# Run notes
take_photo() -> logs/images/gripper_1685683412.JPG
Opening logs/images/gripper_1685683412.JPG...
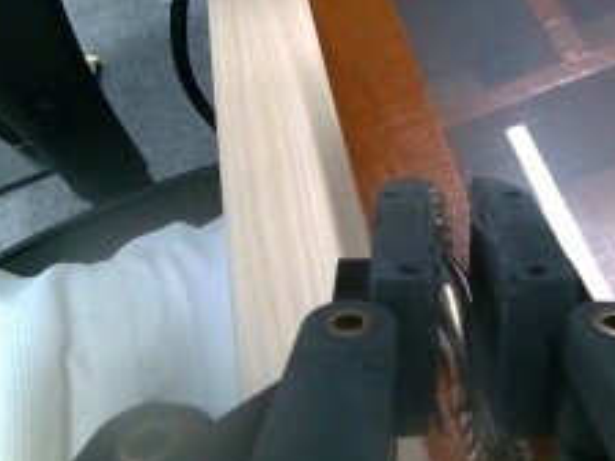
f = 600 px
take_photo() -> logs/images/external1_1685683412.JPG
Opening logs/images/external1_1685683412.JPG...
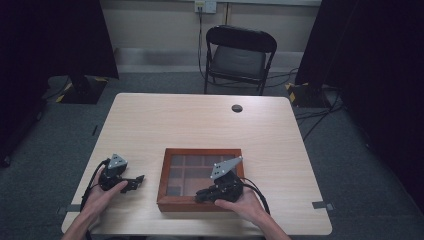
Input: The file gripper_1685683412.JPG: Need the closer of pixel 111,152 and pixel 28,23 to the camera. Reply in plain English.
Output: When pixel 111,152 and pixel 28,23 are compared by distance to the camera, the closer is pixel 28,23.
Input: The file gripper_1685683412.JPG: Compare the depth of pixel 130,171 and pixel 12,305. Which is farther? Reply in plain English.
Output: Between pixel 12,305 and pixel 130,171, the one that lies farther from the camera is pixel 130,171.
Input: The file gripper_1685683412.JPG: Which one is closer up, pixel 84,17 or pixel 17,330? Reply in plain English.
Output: Depth-wise, of pixel 84,17 and pixel 17,330, the nearer is pixel 17,330.
